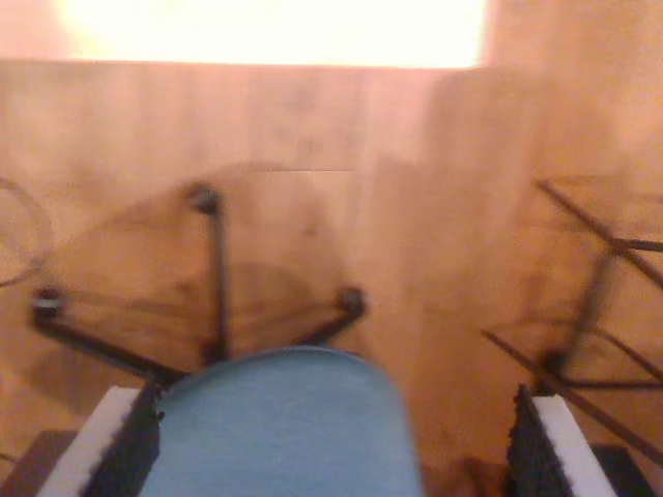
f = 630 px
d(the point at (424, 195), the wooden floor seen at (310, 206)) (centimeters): 9.4
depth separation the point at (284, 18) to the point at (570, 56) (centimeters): 8.5
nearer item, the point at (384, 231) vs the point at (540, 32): point at (540, 32)
